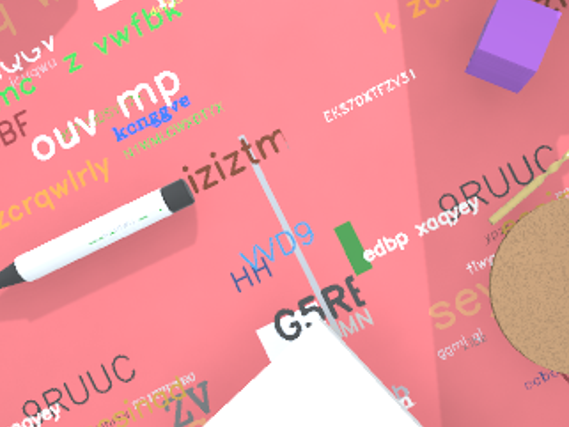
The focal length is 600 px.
How far from the camera would you say the cube seen at column 513, row 41 is? -> Close to 28.2 cm.
depth from camera for the marker seen at column 91, row 236 -> The camera is 30.1 cm from the marker seen at column 91, row 236.
Under 10 cm from the camera, point column 568, row 309? True or false? -> false
Is point column 350, row 209 more distant from the camera than 40 cm? True or false? -> false
Give me the depth of point column 261, row 259. -> Roughly 30.6 cm from the viewpoint.
At what distance from the camera does point column 346, row 39 appear? -> Roughly 31.9 cm.
Distance between the cube seen at column 513, row 41 and the marker seen at column 91, row 236 please -> Straight line: 21.9 cm.
